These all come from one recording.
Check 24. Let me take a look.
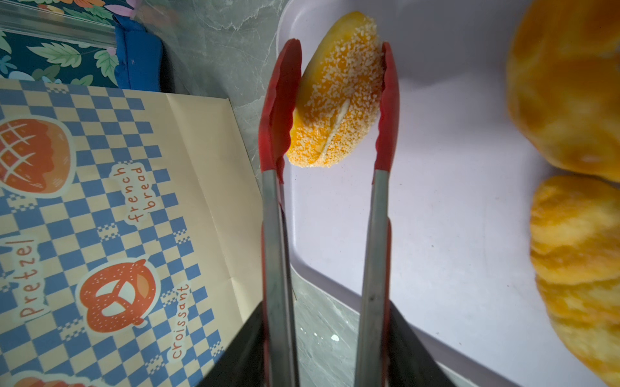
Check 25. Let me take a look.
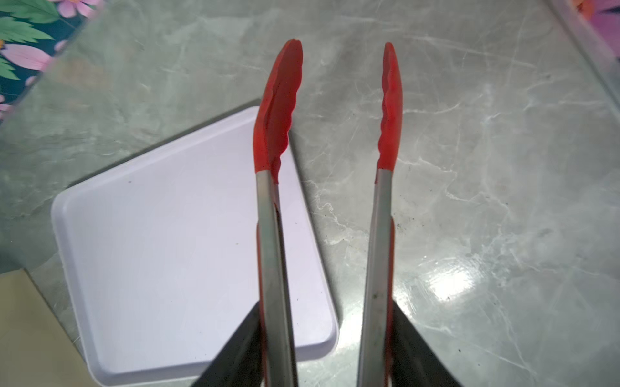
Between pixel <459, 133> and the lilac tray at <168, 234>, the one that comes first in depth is pixel <459, 133>.
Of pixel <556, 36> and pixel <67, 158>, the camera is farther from pixel <67, 158>.
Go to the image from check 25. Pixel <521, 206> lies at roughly 7.8 in from the camera.
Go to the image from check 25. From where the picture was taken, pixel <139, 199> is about 11.4 in away.
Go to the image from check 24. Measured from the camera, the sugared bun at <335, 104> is 4.9 in away.
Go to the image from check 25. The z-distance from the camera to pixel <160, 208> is 11.1 in.
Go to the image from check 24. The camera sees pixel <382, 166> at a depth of 3.5 in.
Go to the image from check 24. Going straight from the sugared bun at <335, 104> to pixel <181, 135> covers 7.9 in.
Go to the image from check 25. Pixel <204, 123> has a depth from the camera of 10.6 in.
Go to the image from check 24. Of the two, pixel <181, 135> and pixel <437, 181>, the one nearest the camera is pixel <437, 181>.
